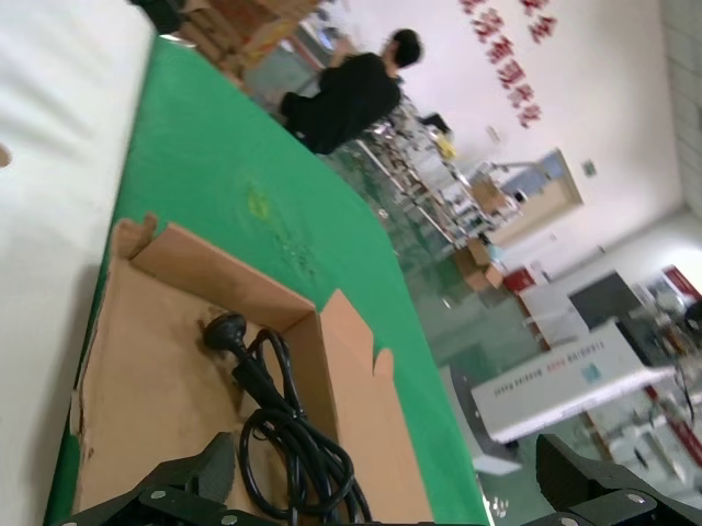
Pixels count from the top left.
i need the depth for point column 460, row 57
4.976 m

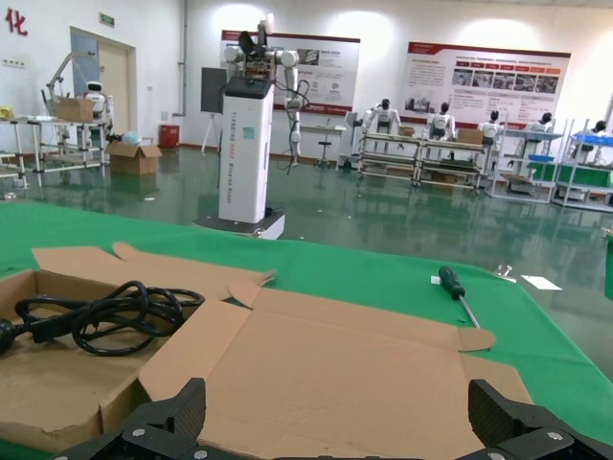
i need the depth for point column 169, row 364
0.313 m

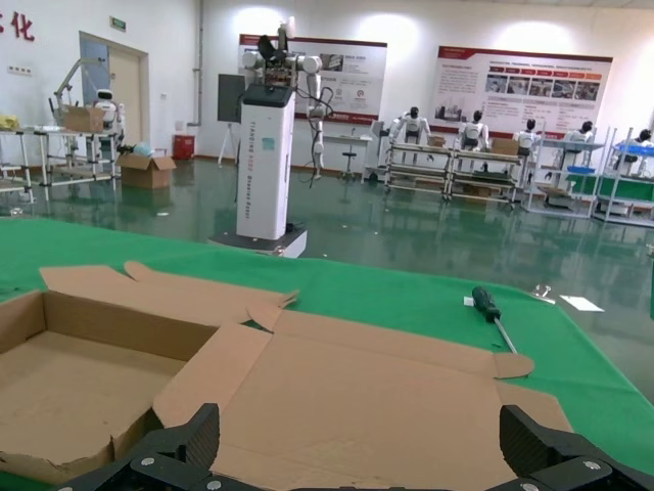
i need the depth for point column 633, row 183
5.040 m

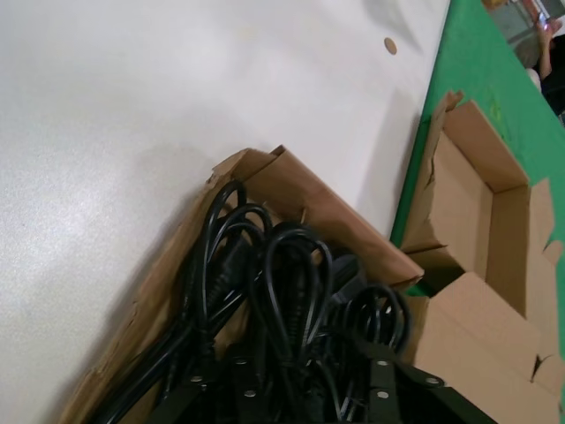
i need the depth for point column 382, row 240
0.281 m

